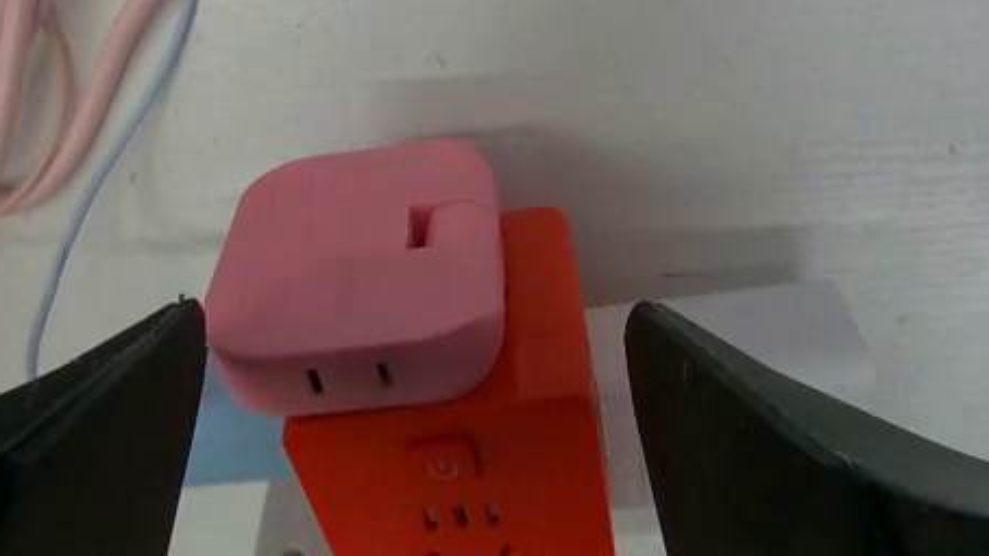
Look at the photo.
If this photo were flipped upside down, would the pink plug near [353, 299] appear below the red cube socket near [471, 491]?
yes

Scanning the photo from top to bottom, do you reach the pink plug after the red cube socket?
no

